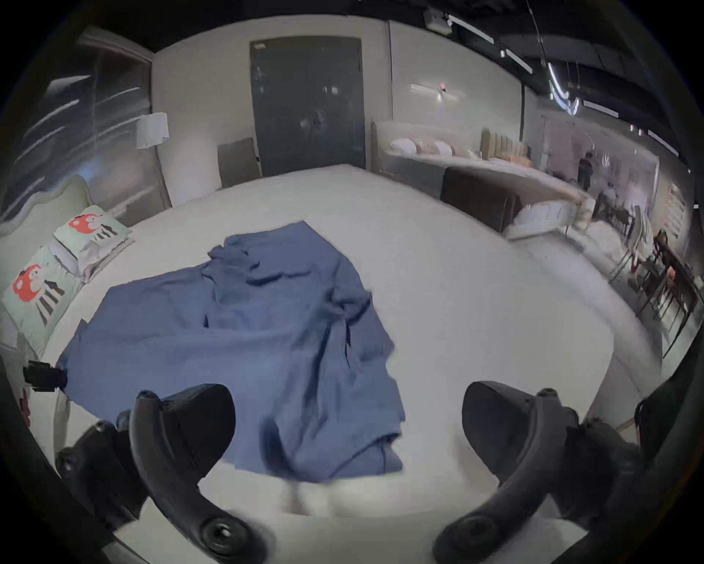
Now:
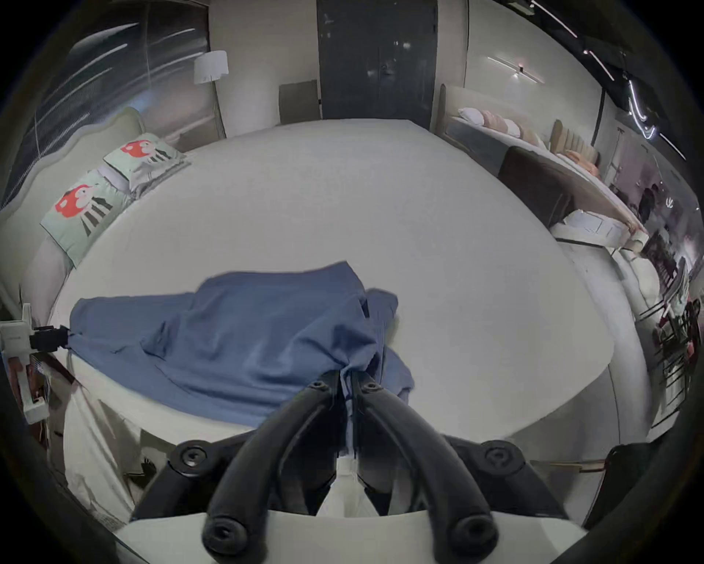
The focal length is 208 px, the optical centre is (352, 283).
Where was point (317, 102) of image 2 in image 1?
[255, 160]
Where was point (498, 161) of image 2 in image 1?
[437, 184]
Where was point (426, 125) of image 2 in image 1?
[363, 165]
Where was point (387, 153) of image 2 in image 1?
[330, 205]
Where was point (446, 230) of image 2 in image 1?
[413, 284]
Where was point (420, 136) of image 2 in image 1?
[360, 179]
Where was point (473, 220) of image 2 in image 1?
[439, 262]
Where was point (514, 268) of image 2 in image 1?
[496, 304]
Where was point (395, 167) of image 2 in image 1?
[341, 220]
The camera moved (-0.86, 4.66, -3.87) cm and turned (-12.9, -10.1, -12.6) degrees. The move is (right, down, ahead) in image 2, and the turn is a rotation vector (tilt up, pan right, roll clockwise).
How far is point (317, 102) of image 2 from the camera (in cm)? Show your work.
Same point in image 1: (255, 160)
Lens distortion: too large to triangulate
Depth ~ 143.7 cm
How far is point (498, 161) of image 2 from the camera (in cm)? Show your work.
Same point in image 1: (437, 184)
Lens distortion: too large to triangulate
Depth ~ 128.3 cm
